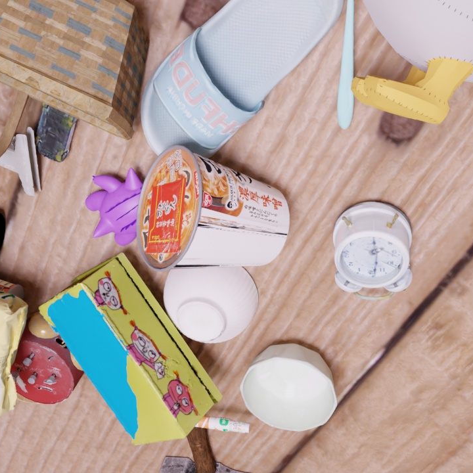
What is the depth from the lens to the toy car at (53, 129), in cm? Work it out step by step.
Edge pixels: (60, 111), (47, 158)
True size across the view ~ 5.4 cm
Apparent size = sqrt((60 - 47)**2 + (158 - 111)**2) = 49 px
Focal length ~ 600 px
Distance from the camera = focal length * true size / apparent size = 600 * 5.4 / 49 = 66.1 cm
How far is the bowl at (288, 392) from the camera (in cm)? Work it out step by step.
Edge pixels: (240, 389), (335, 389)
True size across the view ~ 11.8 cm
Apparent size = 335 - 240 = 95 px
Distance from the camera = focal length * true size / apparent size = 600 * 11.8 / 95 = 74.5 cm
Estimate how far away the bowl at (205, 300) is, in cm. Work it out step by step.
Edge pixels: (163, 301), (258, 301)
True size across the view ~ 11.5 cm
Apparent size = 258 - 163 = 95 px
Distance from the camera = focal length * true size / apparent size = 600 * 11.5 / 95 = 72.6 cm
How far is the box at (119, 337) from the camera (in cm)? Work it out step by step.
Edge pixels: (75, 278), (187, 435)
True size across the view ~ 23.7 cm
Apparent size = sqrt((187 - 75)**2 + (435 - 278)**2) = 193 px
Distance from the camera = focal length * true size / apparent size = 600 * 23.7 / 193 = 73.7 cm
